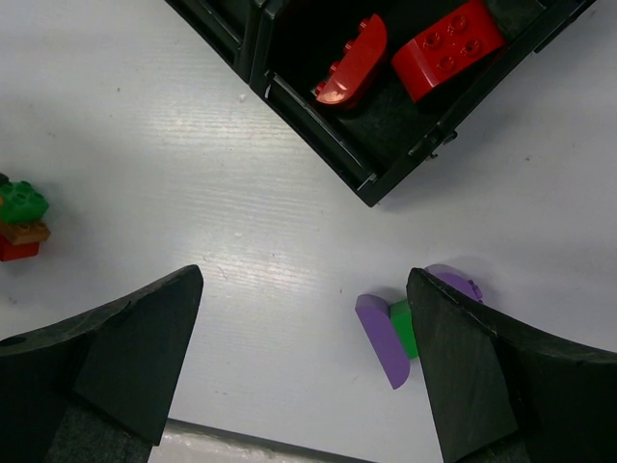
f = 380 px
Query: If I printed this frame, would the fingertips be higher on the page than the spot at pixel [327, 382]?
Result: yes
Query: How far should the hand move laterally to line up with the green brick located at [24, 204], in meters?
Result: left 0.240 m
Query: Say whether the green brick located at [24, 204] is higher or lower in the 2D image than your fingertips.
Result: higher
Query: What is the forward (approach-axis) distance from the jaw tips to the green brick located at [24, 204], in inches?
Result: 5.2 in
